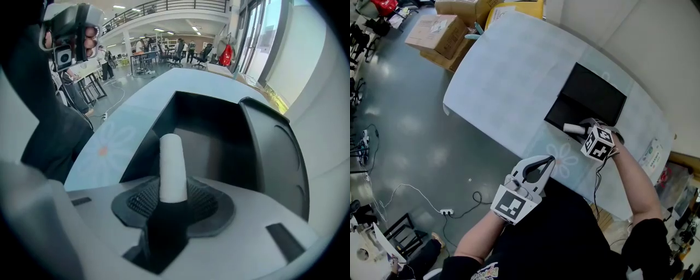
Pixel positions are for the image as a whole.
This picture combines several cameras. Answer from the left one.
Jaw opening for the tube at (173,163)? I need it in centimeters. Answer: 3.4 cm.
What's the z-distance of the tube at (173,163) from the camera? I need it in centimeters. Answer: 10.6 cm.
